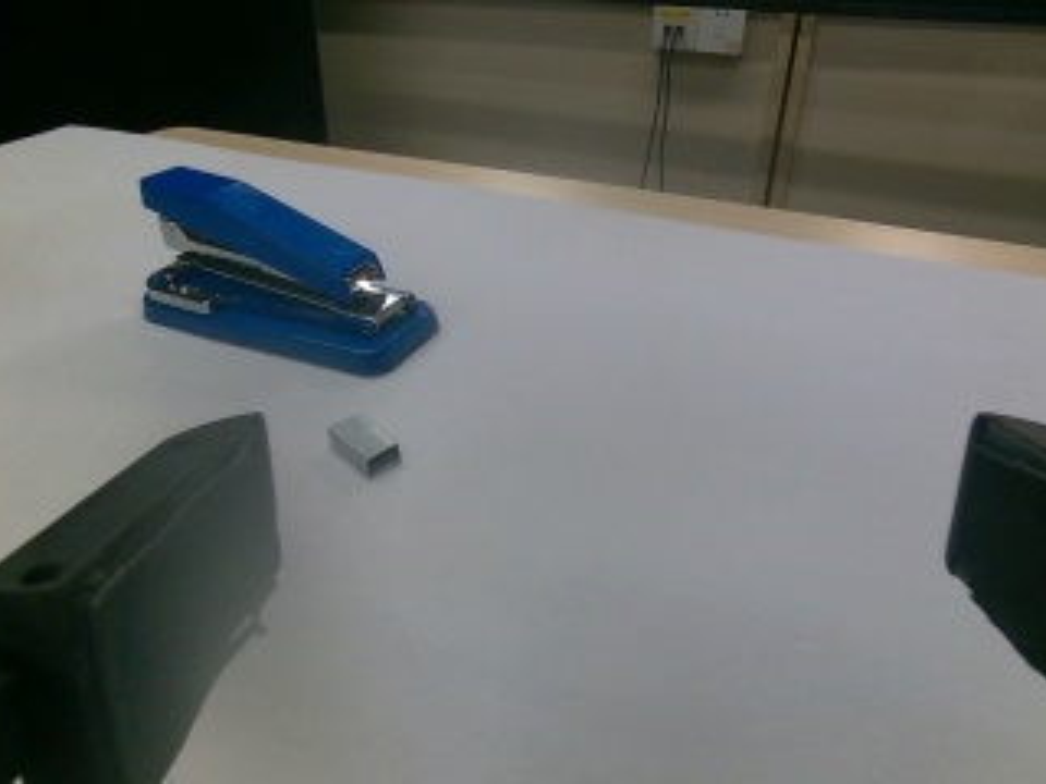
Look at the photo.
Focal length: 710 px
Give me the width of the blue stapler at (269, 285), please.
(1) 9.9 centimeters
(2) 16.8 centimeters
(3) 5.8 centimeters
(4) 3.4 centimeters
3
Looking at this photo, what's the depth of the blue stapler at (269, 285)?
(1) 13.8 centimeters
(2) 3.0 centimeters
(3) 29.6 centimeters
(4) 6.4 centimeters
3
